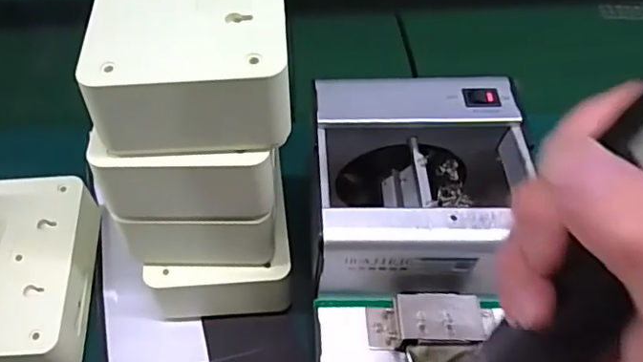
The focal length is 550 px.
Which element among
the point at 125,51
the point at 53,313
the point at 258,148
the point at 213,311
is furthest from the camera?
the point at 213,311

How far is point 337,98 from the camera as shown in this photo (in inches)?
13.89

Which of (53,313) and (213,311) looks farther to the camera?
(213,311)

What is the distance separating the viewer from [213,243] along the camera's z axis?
0.37m

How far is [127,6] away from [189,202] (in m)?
0.11

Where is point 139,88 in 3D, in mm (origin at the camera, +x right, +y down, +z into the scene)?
(-88, -45, 256)

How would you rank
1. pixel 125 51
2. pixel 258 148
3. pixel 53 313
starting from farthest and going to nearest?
pixel 53 313 → pixel 258 148 → pixel 125 51

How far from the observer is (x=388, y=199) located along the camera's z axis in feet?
1.17

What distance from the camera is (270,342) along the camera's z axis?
41.0cm

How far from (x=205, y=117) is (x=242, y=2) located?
2.56 inches

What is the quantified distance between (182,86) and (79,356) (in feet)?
0.80

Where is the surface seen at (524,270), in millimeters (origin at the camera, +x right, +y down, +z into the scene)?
(66, 30, 201)

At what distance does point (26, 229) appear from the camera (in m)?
0.38

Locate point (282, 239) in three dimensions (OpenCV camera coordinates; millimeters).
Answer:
(-30, 40, 390)

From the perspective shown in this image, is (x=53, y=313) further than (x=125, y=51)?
Yes

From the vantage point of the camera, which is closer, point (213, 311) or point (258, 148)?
point (258, 148)

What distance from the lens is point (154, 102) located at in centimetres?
26.4

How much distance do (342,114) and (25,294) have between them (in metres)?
0.25

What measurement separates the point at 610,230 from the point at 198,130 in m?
0.19

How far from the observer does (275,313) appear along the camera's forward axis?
1.381ft

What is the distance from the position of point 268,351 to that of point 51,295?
15.9cm

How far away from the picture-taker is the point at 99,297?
41.3 cm

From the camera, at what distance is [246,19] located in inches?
10.85
